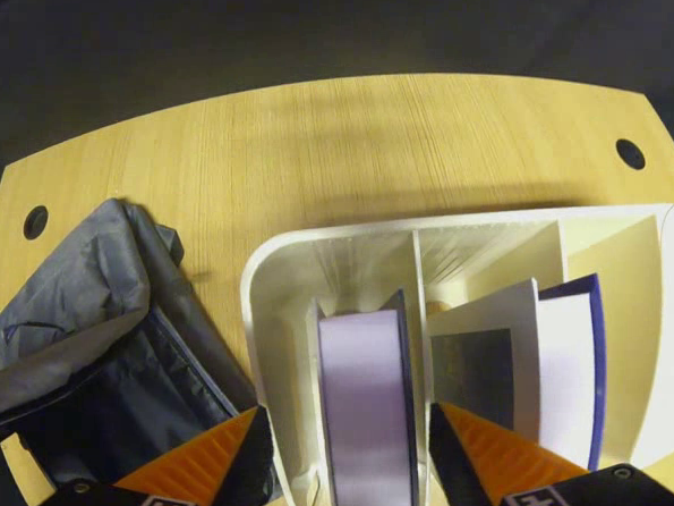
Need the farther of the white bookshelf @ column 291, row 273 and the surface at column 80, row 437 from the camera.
Of the white bookshelf @ column 291, row 273 and the surface at column 80, row 437, the one sitting further away is the surface at column 80, row 437.
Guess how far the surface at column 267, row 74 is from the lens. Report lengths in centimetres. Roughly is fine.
The surface at column 267, row 74 appears at a camera distance of 39 centimetres.
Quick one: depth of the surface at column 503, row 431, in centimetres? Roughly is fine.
Relative to the camera, the surface at column 503, row 431 sits at a depth of 11 centimetres.
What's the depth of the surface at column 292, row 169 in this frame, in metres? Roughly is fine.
The surface at column 292, row 169 sits 0.40 metres from the camera.
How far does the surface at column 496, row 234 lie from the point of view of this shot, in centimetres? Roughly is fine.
The surface at column 496, row 234 has a depth from the camera of 19 centimetres.
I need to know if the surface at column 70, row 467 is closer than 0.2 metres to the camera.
no
